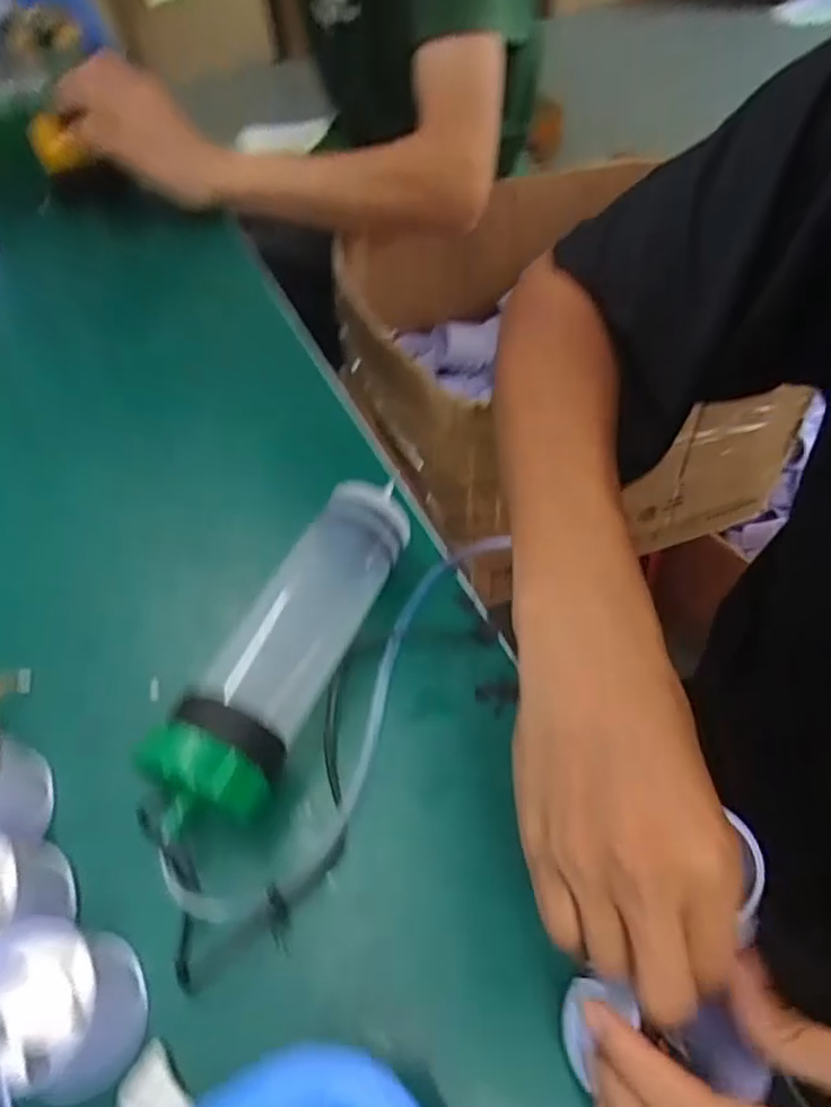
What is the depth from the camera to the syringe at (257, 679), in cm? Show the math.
Edge pixels: (404, 511), (167, 829)
Actual size parallel to the image plane ≈ 21.0 cm
Size in the image = sqrt((404 - 167)^2 + (829 - 511)^2) = 397 px
Focal length ≈ 700 px
Distance from the camera = focal length * actual size / size in the image = 700 * 21.0 / 397 = 37.0 cm
